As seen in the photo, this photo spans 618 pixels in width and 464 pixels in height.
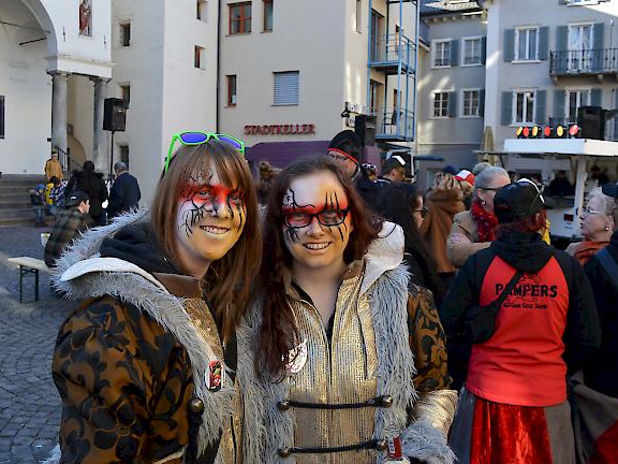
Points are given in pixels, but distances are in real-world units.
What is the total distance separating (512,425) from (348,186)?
68.0 inches

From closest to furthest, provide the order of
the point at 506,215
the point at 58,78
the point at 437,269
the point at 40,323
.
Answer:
the point at 506,215, the point at 437,269, the point at 40,323, the point at 58,78

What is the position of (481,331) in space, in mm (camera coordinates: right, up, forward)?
(841, -485, 3272)

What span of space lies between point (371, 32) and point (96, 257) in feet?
90.1

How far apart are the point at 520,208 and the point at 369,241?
1374mm

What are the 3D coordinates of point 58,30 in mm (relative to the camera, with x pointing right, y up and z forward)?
(-7980, 6408, 21012)

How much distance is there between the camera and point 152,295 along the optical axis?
1621 mm

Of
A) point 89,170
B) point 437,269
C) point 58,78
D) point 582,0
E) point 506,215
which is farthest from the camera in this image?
point 582,0

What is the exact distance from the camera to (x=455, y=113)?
113ft

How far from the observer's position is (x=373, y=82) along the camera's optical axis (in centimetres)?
2777

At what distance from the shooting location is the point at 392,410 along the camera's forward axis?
2.03m

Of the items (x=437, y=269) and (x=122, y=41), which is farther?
(x=122, y=41)

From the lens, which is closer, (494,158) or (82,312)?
(82,312)

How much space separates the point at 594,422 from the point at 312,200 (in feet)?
7.40

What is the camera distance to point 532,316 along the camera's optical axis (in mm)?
3244

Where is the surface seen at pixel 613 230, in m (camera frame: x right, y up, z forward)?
(1.83, 0.01, 4.05)

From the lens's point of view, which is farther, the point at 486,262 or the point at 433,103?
the point at 433,103

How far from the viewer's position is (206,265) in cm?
189

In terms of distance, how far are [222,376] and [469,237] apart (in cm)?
348

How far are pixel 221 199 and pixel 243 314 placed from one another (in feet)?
1.34

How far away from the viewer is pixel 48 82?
2373 cm

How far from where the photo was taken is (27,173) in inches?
909

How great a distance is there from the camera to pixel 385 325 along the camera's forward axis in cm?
208
